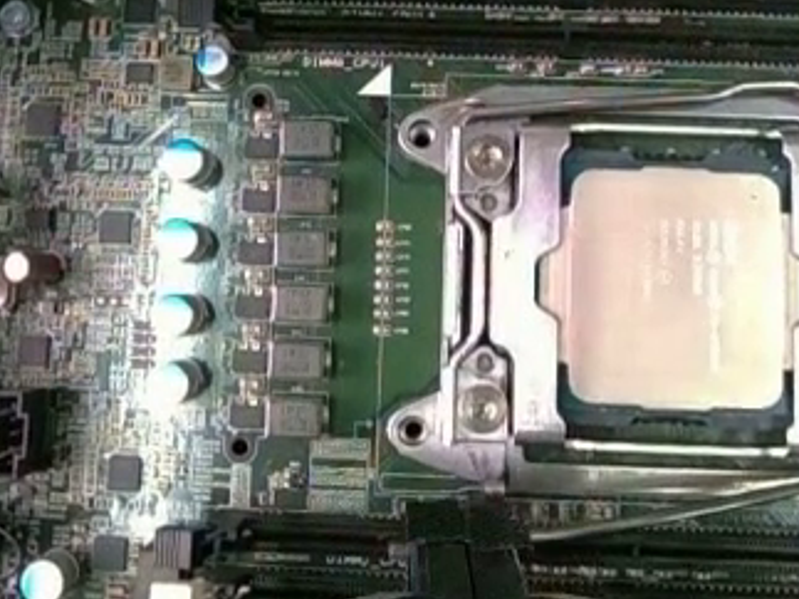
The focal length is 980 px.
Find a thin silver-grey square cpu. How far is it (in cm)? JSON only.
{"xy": [681, 293], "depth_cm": 17.7}
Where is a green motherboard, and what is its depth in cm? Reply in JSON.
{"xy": [110, 55], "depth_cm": 19.5}
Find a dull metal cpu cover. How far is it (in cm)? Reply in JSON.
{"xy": [488, 179], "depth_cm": 18.3}
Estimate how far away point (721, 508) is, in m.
0.18
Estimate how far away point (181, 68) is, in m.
0.19
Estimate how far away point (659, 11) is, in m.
0.19
